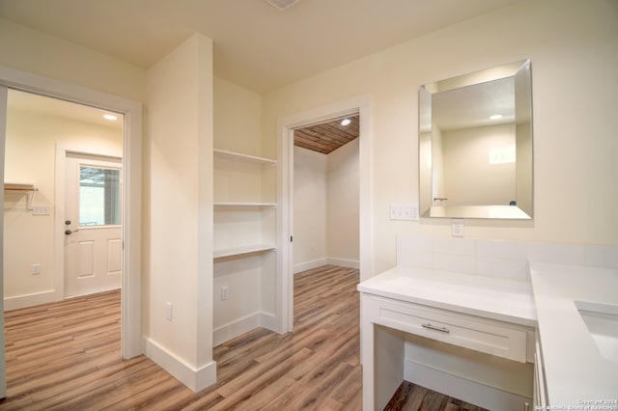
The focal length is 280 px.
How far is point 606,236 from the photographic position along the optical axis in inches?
56.4

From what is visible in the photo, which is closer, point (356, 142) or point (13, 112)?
point (13, 112)

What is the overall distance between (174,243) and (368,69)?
203cm

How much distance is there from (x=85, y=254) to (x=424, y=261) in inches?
178

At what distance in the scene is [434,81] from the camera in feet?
6.29

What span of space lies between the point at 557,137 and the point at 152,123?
2.83 m

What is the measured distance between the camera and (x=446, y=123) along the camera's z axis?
1.91 m

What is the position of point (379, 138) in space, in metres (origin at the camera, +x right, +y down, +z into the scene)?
(0.55, -0.52, 2.14)

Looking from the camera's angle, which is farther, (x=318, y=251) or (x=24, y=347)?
(x=318, y=251)

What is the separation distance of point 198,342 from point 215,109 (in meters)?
1.95

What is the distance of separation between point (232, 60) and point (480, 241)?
230 centimetres

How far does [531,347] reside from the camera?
1111 mm

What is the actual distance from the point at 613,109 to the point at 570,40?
0.44 m

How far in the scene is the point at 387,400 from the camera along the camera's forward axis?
177cm

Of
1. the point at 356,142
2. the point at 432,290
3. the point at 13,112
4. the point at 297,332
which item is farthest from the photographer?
the point at 356,142

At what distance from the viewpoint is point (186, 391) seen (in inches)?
75.0

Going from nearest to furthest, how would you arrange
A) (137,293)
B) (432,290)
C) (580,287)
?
(580,287), (432,290), (137,293)

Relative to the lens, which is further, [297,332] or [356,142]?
[356,142]

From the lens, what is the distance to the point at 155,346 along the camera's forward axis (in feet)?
7.40

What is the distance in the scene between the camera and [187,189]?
6.56 feet

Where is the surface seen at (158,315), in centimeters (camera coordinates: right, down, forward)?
(-122, 90, 226)

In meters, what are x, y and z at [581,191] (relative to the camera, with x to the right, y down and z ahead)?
(1.46, -0.07, 1.49)

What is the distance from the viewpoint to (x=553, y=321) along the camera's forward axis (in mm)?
790
